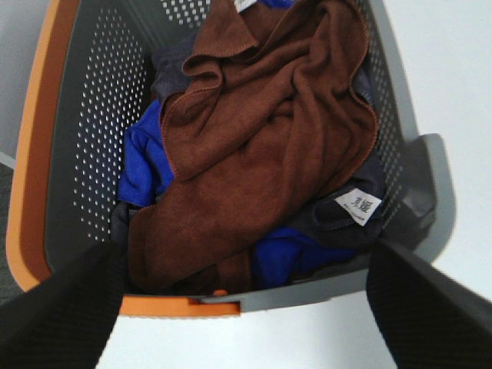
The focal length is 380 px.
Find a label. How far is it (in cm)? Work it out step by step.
Pixel: (358, 206)
Edges: (345, 194), (372, 214)
Size in the image = √((372 − 345)² + (214 − 194)²) = 34 px
Actual size ≈ 2.8 cm
Depth = focal length × actual size / size in the image = 380 × 2.8 / 34 = 31.3 cm
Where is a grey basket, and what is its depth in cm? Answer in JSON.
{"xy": [92, 131], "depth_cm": 33.7}
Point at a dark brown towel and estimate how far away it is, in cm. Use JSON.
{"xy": [261, 146], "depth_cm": 32.1}
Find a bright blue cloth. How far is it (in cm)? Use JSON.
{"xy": [142, 173], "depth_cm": 36.9}
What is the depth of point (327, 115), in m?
0.333
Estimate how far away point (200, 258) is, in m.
0.289
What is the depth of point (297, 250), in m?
0.328
